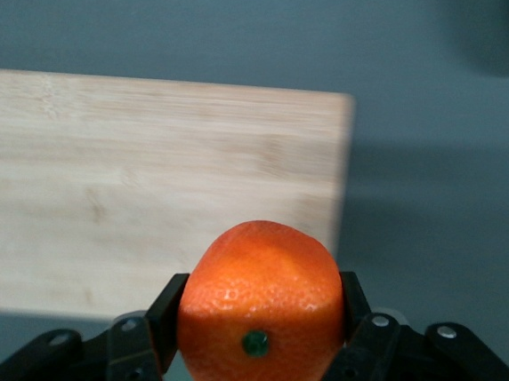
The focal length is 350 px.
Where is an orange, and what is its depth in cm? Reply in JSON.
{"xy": [262, 309], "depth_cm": 11.9}
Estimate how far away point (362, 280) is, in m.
0.34
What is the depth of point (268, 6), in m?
0.26
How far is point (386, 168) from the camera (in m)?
0.30
